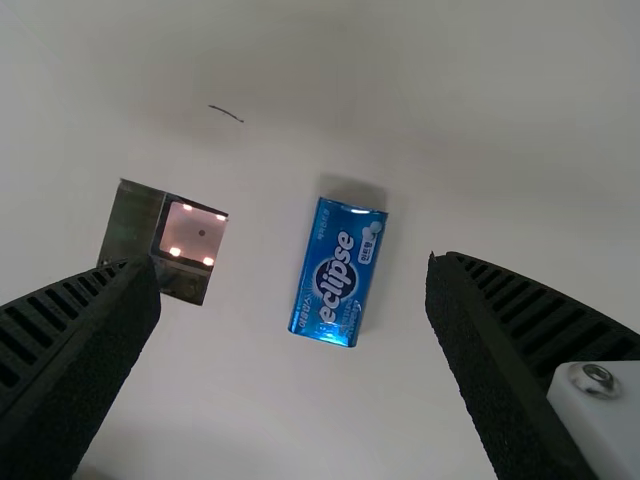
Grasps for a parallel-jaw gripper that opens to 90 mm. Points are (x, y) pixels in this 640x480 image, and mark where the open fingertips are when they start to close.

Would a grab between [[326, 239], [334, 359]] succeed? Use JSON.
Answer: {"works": false, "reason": "finger_hits_object"}

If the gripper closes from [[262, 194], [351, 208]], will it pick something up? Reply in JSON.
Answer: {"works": false, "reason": "finger_hits_object"}

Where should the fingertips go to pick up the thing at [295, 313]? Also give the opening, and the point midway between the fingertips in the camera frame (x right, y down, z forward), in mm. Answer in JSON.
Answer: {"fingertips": [[286, 257], [389, 283]], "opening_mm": 60, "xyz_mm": [10, 18, 225]}

